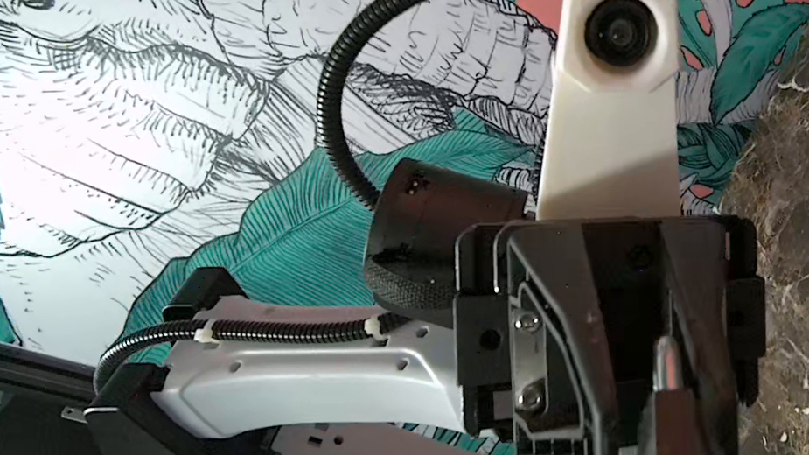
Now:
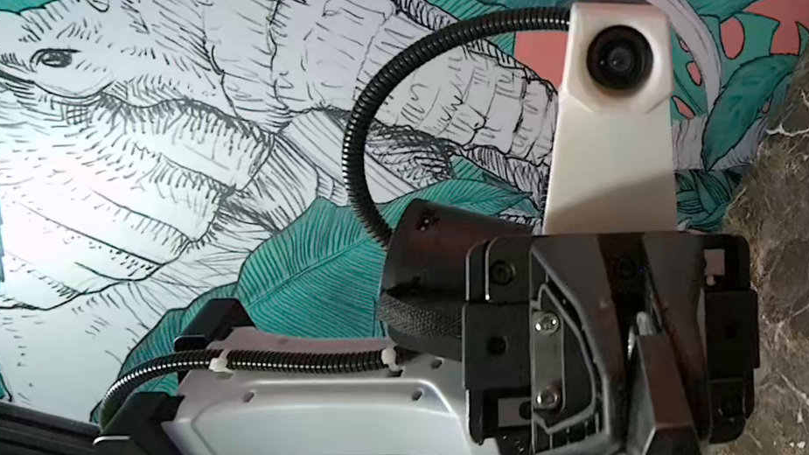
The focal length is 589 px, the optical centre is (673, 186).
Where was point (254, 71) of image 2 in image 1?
[246, 15]
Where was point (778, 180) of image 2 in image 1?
[789, 138]
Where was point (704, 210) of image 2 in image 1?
[711, 165]
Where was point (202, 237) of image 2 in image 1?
[201, 187]
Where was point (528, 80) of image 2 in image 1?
[531, 28]
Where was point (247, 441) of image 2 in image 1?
[237, 410]
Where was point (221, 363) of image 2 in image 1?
[206, 334]
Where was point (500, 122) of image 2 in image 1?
[502, 72]
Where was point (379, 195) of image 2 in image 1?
[375, 147]
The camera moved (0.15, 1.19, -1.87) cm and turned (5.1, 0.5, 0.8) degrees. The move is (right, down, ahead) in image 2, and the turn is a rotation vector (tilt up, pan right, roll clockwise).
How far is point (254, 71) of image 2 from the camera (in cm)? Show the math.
In image 1: (246, 15)
Lens distortion: small, but non-square pixels can throw off triangulation
Estimated depth ≈ 63.7 cm
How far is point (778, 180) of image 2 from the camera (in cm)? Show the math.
In image 1: (789, 138)
Lens distortion: small
With the camera's turn undone = (789, 138) rotated by (-5.1, -0.5, -0.8) degrees = (783, 189)
Parallax in y = 189 - 180 = 9 px, too small to triangulate
Estimated depth ≈ 64.4 cm
